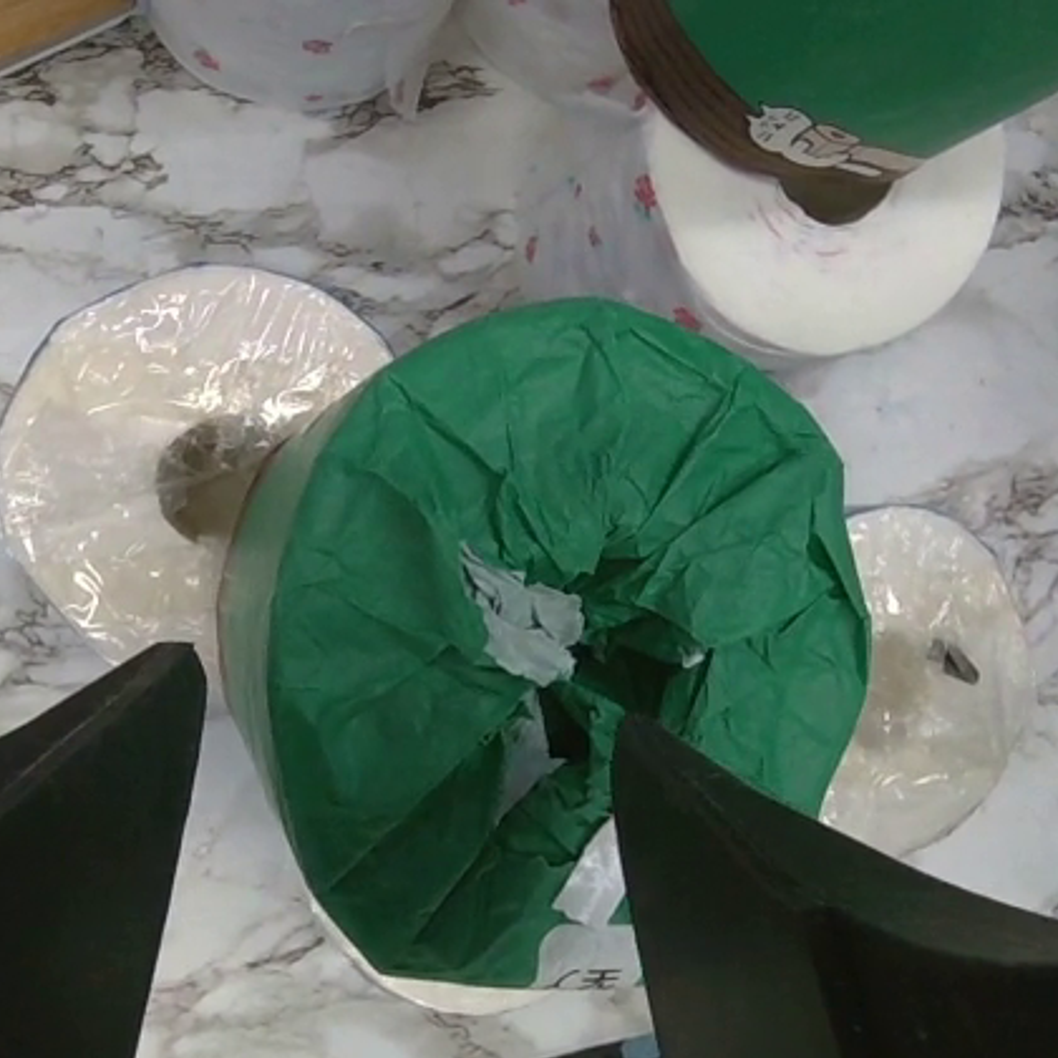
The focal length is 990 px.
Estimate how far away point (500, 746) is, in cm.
14.8
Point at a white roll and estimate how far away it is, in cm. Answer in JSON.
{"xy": [935, 736], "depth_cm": 30.5}
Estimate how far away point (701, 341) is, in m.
0.160
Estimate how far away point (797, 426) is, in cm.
16.4
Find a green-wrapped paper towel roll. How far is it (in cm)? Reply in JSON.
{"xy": [565, 522], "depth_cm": 14.8}
